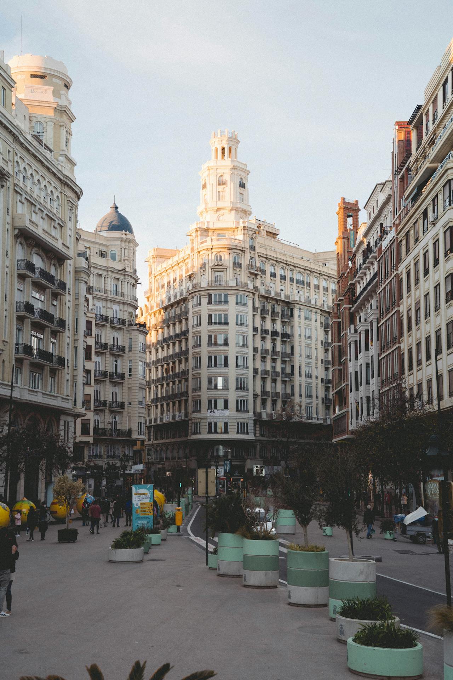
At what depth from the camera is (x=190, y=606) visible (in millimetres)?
14477

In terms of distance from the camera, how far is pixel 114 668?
972 cm

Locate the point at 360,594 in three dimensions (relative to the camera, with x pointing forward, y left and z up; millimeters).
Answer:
(12398, -2194, -4176)

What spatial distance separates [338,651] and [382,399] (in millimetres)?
45635

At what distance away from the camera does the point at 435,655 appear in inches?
422

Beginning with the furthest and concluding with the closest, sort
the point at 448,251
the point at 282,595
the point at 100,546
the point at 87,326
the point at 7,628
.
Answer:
the point at 87,326 > the point at 448,251 > the point at 100,546 > the point at 282,595 > the point at 7,628

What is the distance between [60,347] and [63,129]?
17.4m

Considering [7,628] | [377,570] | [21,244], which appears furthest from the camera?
[21,244]

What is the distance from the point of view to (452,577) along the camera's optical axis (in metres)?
21.4

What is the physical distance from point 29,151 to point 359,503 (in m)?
41.4

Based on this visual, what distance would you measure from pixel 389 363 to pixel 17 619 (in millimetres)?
46630

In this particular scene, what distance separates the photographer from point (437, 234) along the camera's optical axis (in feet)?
143

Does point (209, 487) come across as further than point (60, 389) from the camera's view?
No

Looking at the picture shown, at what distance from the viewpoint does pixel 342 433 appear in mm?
72438

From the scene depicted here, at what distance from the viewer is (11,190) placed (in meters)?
47.9

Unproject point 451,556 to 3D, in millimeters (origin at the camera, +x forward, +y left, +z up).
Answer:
(27719, -8245, -7946)

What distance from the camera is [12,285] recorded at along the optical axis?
47500mm

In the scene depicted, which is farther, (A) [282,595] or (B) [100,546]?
(B) [100,546]

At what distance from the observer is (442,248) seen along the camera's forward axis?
42594 mm

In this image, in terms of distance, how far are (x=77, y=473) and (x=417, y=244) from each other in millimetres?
39845

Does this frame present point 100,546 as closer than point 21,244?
Yes

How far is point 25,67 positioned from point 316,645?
182ft

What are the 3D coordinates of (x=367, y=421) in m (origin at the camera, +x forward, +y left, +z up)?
(50.62, -9.43, -5.47)
